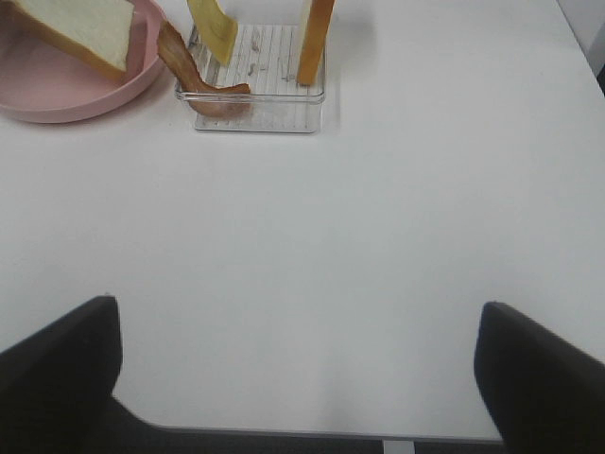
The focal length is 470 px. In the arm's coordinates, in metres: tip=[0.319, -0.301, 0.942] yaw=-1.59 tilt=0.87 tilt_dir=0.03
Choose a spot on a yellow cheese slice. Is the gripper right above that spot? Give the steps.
Yellow cheese slice: pixel (217, 28)
Where the gripper would land: (313, 418)
Offset right in the image ≈ -0.093 m
Offset up in the image ≈ 0.377 m
Image right, in the arm's axes = (cos(yaw), sin(yaw)) = (cos(-1.59), sin(-1.59)) = (-0.019, -1.000)
Image up, in the arm's axes = (-sin(yaw), cos(yaw)) = (1.000, -0.019)
Move = offset right · image right + offset up · image up = -0.093 · (-0.019, -1.000) + 0.377 · (1.000, -0.019) = (0.379, 0.086) m
Goal = tip + move = (0.319, -0.301) + (0.379, 0.086) = (0.698, -0.215) m
Length of the move = √(0.379² + 0.086²) = 0.389 m
Lined up (within 0.02 m)? 0.389 ≥ 0.02, so no
